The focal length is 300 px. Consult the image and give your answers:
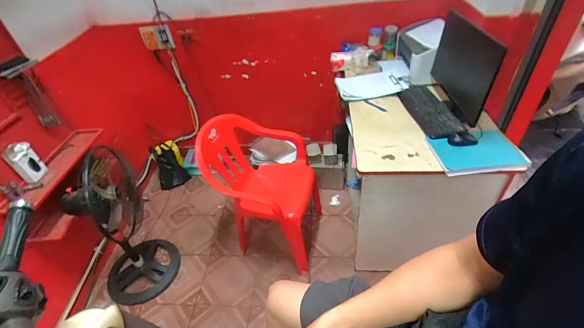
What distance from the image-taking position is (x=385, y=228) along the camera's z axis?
1.33 metres

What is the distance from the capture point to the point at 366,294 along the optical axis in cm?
46.4

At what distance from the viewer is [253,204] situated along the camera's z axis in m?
1.48

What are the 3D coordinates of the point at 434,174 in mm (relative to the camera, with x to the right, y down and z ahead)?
(532, 40, 1118)

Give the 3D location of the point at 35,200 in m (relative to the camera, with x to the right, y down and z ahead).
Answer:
(-1.193, 0.172, 1.397)

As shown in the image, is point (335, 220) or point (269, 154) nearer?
point (335, 220)

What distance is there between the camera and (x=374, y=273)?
1.62 metres

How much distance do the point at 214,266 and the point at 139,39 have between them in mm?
1814

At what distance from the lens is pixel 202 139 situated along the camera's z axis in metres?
1.46

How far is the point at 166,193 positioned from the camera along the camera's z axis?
224.8 cm

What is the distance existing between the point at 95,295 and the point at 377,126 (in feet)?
5.92

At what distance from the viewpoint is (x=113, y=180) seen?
58.97 inches

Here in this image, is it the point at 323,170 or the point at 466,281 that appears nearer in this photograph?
the point at 466,281

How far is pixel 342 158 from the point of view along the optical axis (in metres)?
2.02

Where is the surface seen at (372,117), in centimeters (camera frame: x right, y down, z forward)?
(38.0, -21.7, 141.8)

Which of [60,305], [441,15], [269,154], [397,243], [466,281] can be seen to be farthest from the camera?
[269,154]

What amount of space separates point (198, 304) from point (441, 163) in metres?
1.38

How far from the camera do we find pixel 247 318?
59.25 inches

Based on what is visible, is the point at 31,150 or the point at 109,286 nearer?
the point at 31,150

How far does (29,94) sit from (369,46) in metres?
1.79

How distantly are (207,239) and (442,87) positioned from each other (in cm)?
160.6

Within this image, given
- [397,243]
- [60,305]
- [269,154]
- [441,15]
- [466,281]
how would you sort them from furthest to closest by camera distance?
[269,154] → [441,15] → [60,305] → [397,243] → [466,281]

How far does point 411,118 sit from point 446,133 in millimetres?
229
